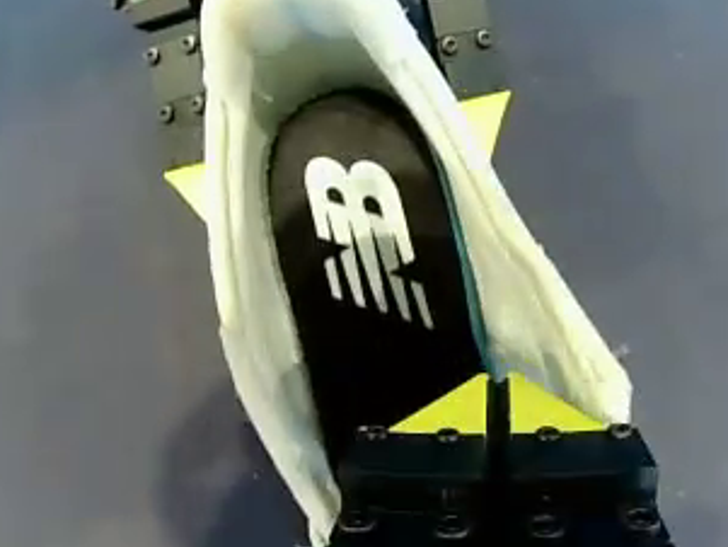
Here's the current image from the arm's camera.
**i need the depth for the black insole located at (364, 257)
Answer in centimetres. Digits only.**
14.3

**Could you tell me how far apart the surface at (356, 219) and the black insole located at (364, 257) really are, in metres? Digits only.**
0.011

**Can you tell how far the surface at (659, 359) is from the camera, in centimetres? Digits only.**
19.0

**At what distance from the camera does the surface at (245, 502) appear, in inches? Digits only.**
7.7

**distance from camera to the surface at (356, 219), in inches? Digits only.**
5.6

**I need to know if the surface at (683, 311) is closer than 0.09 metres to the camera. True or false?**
False.

